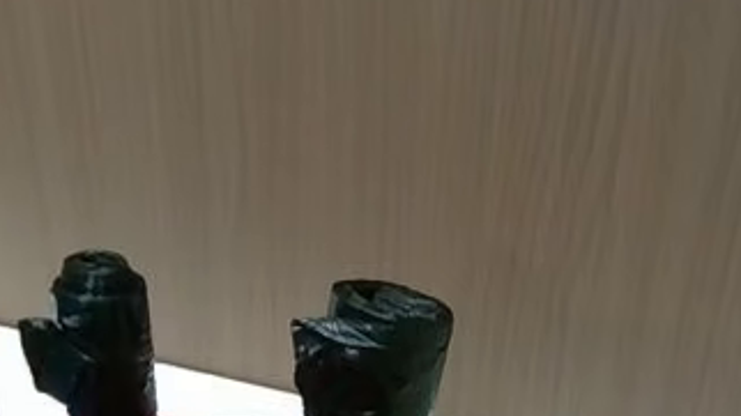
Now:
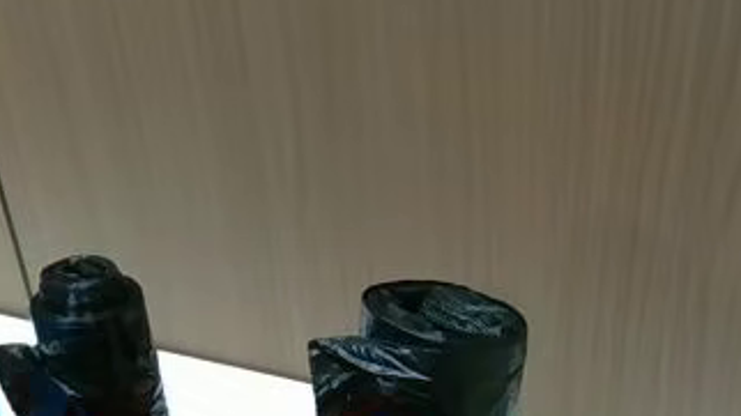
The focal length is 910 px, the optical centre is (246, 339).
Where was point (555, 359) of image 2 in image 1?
[446, 362]
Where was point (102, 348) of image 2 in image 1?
[112, 324]
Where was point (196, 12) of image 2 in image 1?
[160, 55]
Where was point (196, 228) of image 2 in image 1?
[142, 240]
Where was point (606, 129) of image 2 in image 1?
[495, 178]
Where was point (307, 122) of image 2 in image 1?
[250, 155]
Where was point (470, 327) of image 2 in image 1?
[412, 313]
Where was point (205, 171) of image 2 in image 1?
[155, 191]
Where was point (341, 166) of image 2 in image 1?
[277, 194]
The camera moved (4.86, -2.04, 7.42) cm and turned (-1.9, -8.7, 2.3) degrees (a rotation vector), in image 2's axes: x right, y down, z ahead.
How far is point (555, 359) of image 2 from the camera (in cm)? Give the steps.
In image 1: (446, 362)
Lens distortion: small
Corrected for the turn = (446, 362) rotated by (1.9, 8.7, -2.3) degrees = (597, 321)
Disparity in x = 597 - 555 = 42 px
Pixels from centre = 597 - 246 = 351 px
Depth = (focal length × move right - pixels from centre × move ahead) / disparity = (910 × 4.86 - 351 × 7.42) / 42 = (4422.6 - 2604.42) / 42 = 1818.18 / 42 = 43.3 cm
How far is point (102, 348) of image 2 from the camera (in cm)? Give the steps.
In image 1: (112, 324)
Lens distortion: small
Corrected for the turn = (112, 324) rotated by (1.9, 8.7, -2.3) degrees = (250, 297)
Disparity in x = 250 - 102 = 148 px
Pixels from centre = 250 - 246 = 4 px
Depth = (focal length × move right - pixels from centre × move ahead) / disparity = (910 × 4.86 - 4 × 7.42) / 148 = (4422.6 - 29.68) / 148 = 4392.92 / 148 = 29.7 cm
